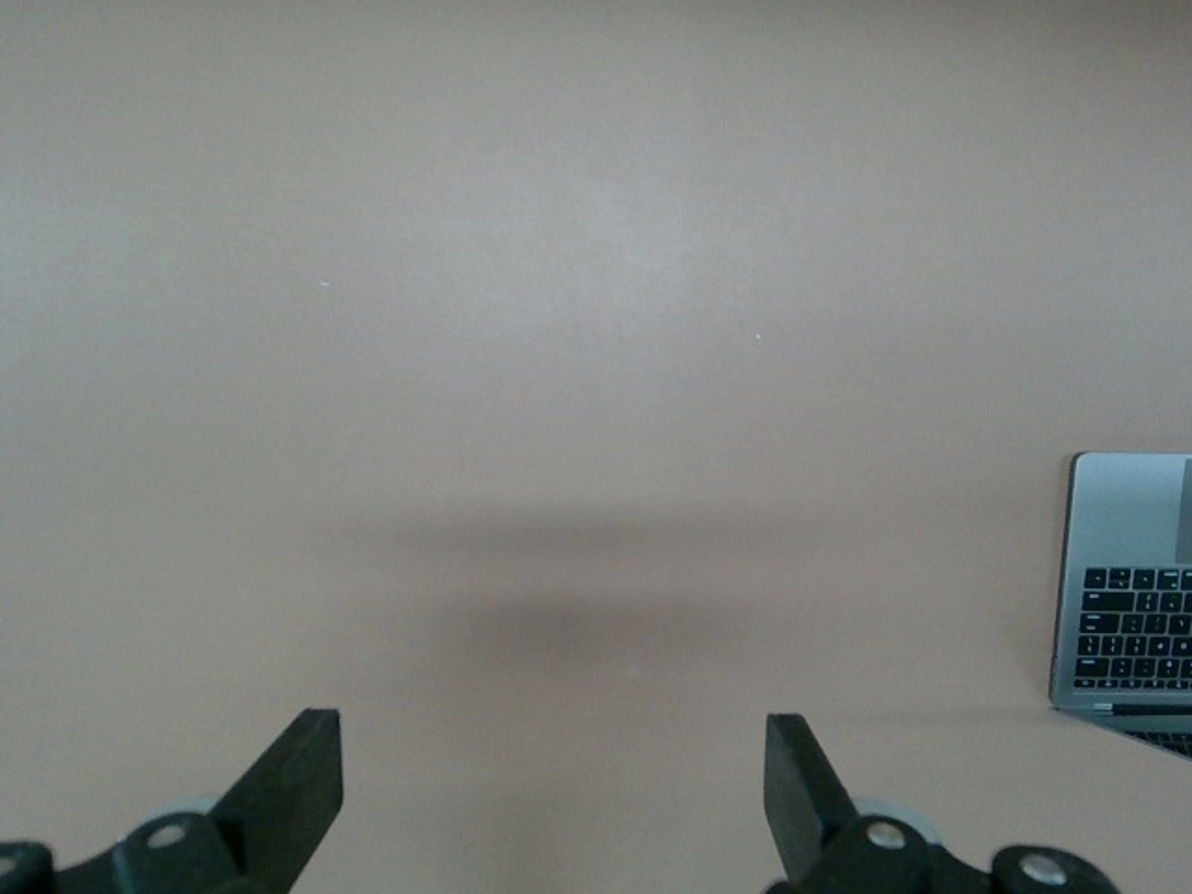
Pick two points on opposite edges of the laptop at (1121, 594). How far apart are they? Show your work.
Real size ≈ 22.7 cm
Opposite edges: (1121, 453), (1121, 731)
Size in pixels = 731 - 453 = 278 px
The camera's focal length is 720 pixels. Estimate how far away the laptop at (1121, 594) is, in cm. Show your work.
Distance = focal length × real size / size in pixels = 720 × 22.7 / 278 = 58.8 cm
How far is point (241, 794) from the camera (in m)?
0.115
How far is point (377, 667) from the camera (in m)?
0.575
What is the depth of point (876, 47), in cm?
51.9
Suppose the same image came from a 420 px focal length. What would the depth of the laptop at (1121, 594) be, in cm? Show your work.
Distance = focal length × real size / size in pixels = 420 × 22.7 / 278 = 34.3 cm
